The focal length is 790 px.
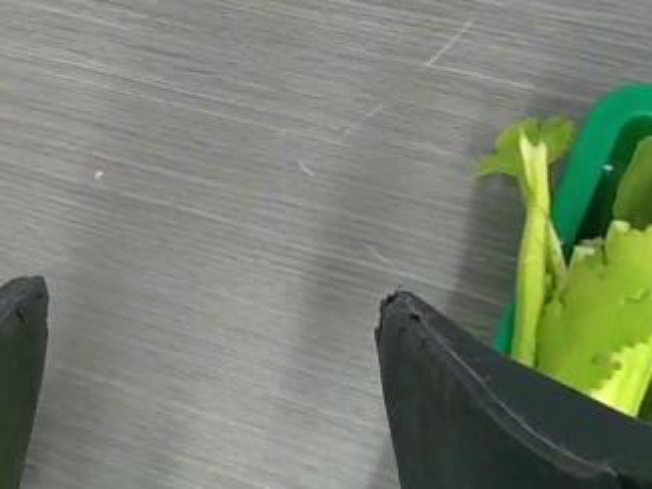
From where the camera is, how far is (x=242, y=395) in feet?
1.141

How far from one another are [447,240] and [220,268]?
3.90 inches

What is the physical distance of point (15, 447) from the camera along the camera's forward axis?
12.4cm

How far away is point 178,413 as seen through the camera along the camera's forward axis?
0.350 meters

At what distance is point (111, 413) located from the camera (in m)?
0.352

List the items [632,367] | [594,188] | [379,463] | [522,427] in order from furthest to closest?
[379,463]
[594,188]
[632,367]
[522,427]

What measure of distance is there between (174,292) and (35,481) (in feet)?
0.360

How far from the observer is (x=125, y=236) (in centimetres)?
35.4

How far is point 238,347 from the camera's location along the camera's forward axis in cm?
34.9

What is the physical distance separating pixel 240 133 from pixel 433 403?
254 mm

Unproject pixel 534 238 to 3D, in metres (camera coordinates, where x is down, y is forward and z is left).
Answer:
(-0.002, 0.267, -0.067)

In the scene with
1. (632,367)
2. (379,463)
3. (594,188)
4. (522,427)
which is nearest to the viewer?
(522,427)

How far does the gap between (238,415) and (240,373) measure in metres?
0.018

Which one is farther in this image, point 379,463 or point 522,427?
point 379,463

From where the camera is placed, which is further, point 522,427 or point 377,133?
point 377,133

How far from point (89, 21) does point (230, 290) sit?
0.144 m

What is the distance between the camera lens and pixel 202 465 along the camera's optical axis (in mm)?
348

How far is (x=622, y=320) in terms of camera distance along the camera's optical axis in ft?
0.798

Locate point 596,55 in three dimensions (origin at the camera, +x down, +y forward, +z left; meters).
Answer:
(-0.079, 0.341, -0.112)

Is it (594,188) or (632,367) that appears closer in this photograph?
(632,367)

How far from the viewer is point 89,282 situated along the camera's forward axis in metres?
0.354

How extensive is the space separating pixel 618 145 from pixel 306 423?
0.167m

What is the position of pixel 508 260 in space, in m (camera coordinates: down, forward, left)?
(0.006, 0.341, -0.075)
